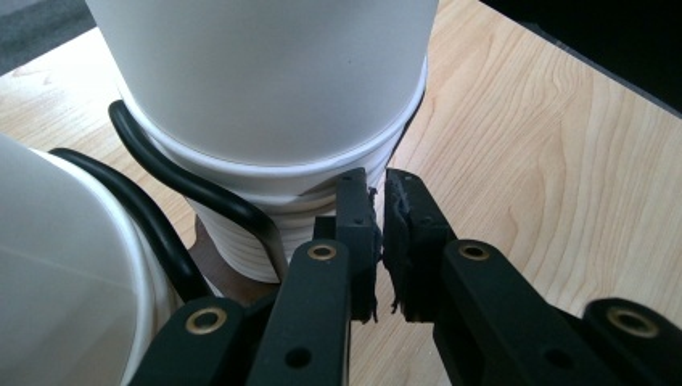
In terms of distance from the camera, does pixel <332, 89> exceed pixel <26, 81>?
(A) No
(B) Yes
A
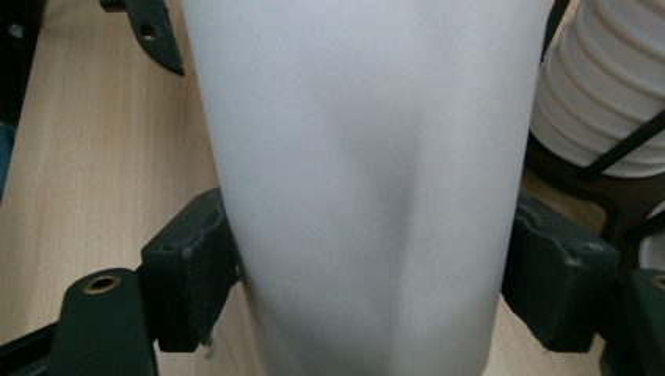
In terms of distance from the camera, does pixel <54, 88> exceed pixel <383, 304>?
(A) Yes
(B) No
A
